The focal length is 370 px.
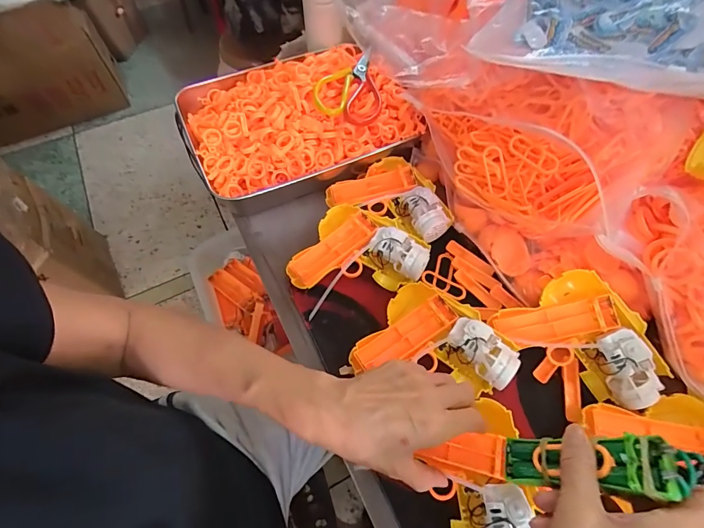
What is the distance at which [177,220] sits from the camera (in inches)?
53.32

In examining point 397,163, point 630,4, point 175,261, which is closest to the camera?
point 630,4

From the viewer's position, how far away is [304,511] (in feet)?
1.65

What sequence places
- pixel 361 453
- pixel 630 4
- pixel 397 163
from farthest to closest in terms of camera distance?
pixel 397 163
pixel 630 4
pixel 361 453

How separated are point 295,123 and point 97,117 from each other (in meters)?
1.61

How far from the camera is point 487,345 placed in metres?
0.37

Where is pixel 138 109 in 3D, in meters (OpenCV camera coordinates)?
(-0.940, -0.679, 1.643)

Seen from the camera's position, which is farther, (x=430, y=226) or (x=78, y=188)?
(x=78, y=188)

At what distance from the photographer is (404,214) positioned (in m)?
0.48

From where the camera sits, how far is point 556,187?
38.4 centimetres

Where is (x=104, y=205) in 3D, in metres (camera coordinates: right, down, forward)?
(-0.886, -0.209, 1.337)

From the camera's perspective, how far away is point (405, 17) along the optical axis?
42.8cm

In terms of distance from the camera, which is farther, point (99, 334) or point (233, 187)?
point (233, 187)

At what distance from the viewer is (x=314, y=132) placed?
0.48m

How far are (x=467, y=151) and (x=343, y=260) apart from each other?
18.1 centimetres

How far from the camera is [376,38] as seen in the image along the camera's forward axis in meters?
0.44

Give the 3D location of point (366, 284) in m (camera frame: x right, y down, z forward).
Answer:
(0.018, 0.024, 0.441)

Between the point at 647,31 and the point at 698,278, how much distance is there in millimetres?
232

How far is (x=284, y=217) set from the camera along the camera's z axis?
0.51 m

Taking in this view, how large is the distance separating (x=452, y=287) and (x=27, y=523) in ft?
1.26

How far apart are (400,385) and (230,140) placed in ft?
1.22

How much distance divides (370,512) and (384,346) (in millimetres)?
147

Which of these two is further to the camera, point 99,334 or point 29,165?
point 29,165
